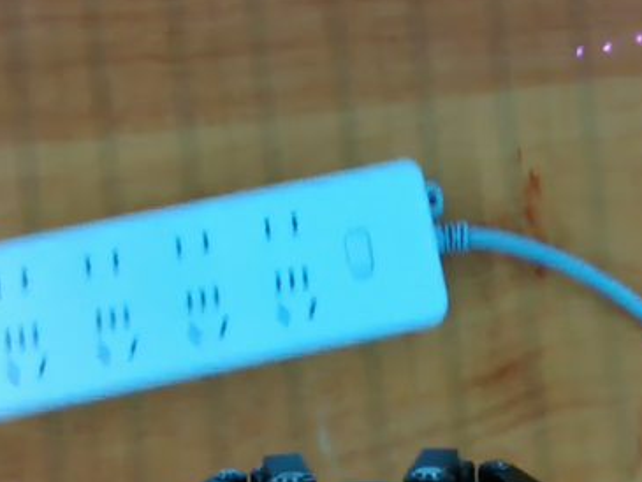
In the actual world, the spot at pixel column 139, row 118 is how far from the spot at pixel column 584, row 30?
a) 84.6 centimetres
b) 11.7 centimetres
c) 43.7 centimetres
d) 22.6 centimetres
d
What is the distance between the spot at pixel column 621, row 250 and the spot at pixel column 537, row 280, measured point to point?
a) 2.9 centimetres
b) 4.5 centimetres
b
The spot at pixel column 139, row 118 is how far from the camera?
a) 40.5 centimetres
b) 81.2 centimetres
a
Work out how far the spot at pixel column 584, row 30 is from the camera's viewpoint.
a) 61.8 centimetres
b) 39.3 centimetres
b
